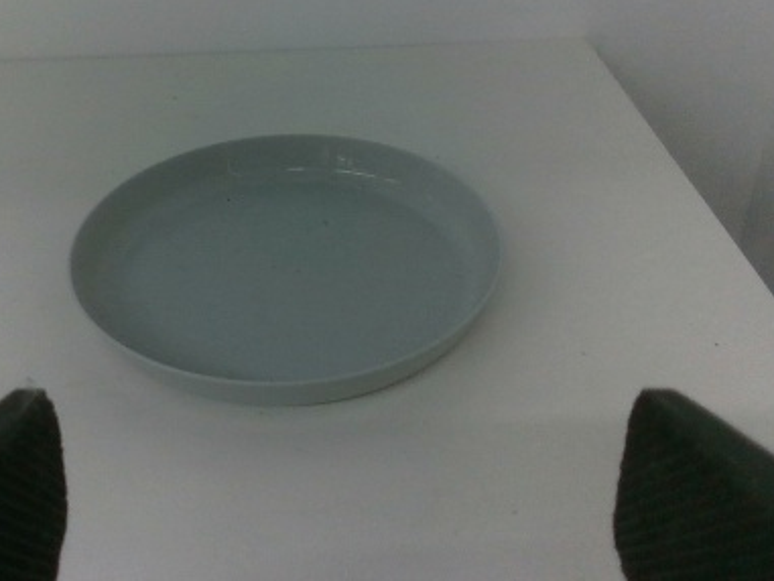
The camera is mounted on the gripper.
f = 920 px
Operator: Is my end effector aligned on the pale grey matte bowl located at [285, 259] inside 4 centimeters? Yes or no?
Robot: no
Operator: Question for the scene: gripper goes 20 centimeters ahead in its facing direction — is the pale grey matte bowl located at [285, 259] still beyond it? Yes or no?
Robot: yes
